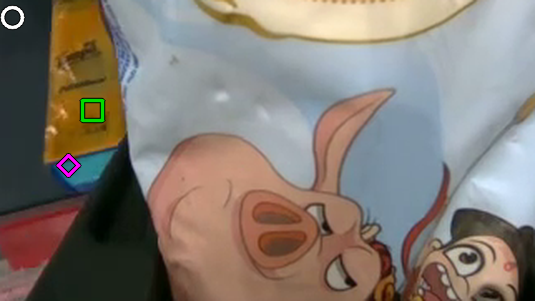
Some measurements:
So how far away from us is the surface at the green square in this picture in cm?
34.7
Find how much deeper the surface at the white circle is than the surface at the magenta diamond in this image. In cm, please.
15.3
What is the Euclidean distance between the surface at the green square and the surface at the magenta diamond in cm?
3.7
